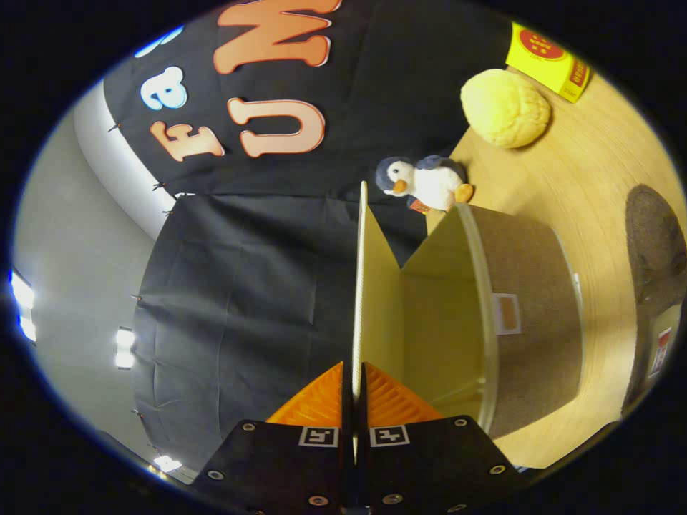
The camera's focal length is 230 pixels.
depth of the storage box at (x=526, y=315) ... 0.143m
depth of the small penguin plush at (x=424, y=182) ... 0.466m
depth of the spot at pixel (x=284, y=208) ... 1.010m
